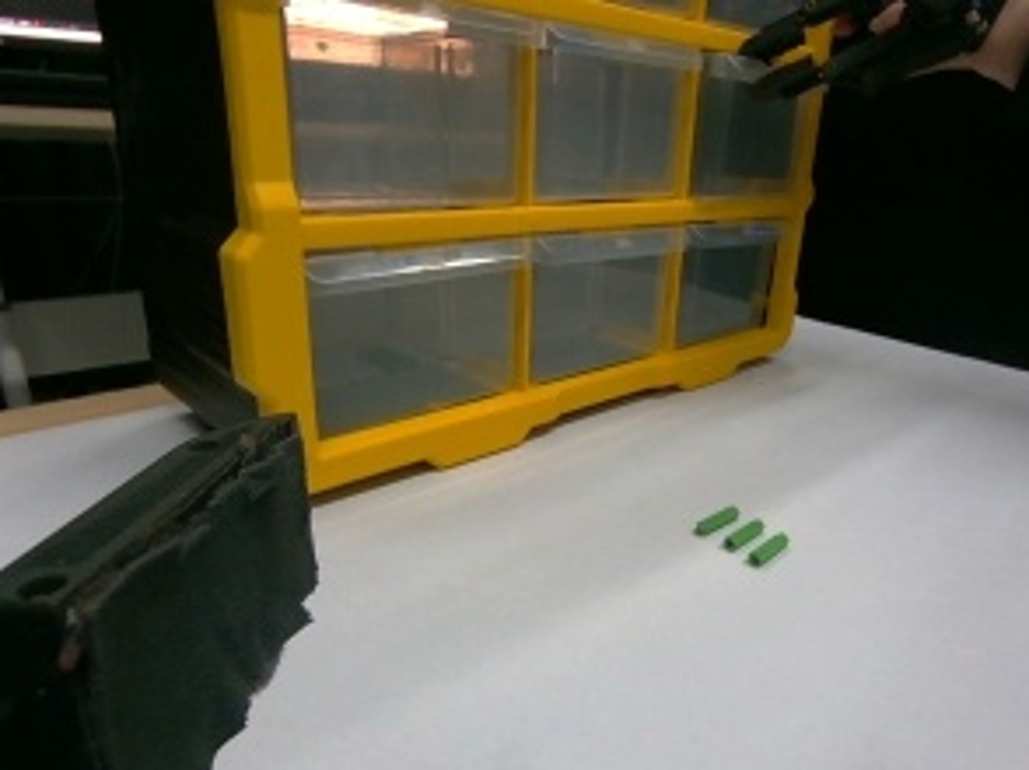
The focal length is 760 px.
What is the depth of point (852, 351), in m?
0.614
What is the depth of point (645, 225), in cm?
43.3
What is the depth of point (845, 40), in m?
0.450
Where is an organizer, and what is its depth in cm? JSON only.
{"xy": [467, 197], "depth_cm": 34.7}
